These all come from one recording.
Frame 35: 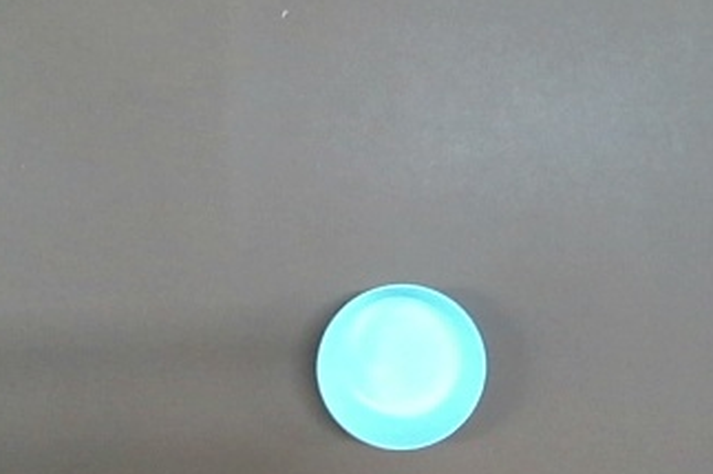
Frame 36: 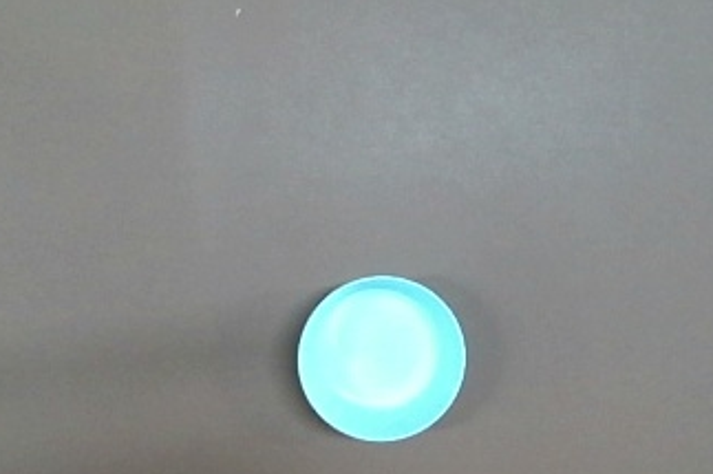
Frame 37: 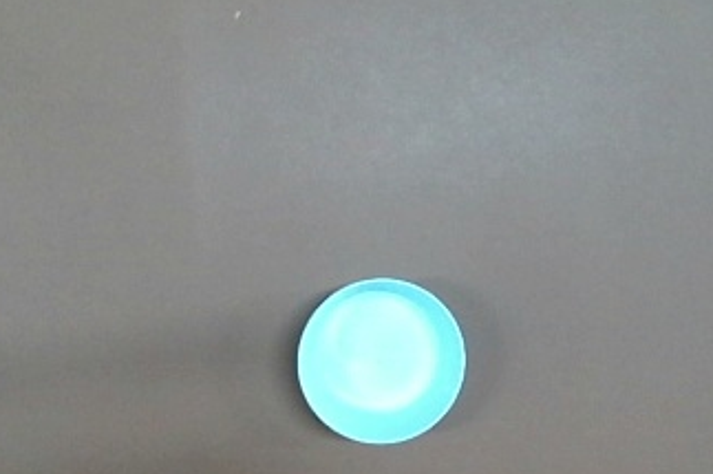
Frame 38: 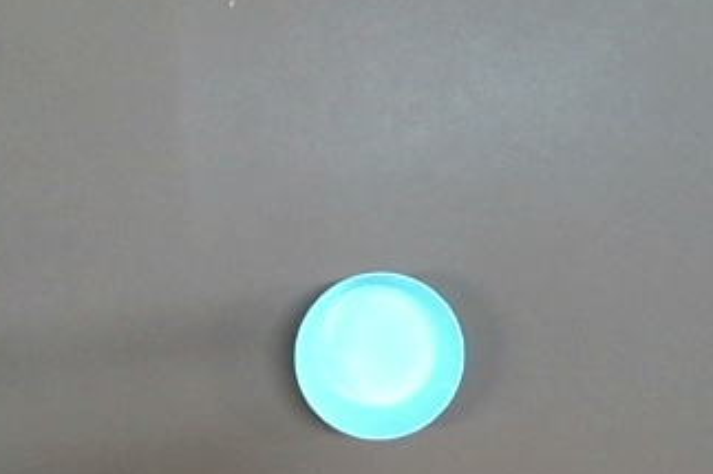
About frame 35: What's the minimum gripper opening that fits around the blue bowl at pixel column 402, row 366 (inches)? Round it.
Looks like 5 inches.
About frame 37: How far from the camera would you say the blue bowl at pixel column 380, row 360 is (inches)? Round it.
Looks like 25 inches.
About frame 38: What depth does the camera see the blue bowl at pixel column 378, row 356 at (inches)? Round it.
About 25 inches from the camera.
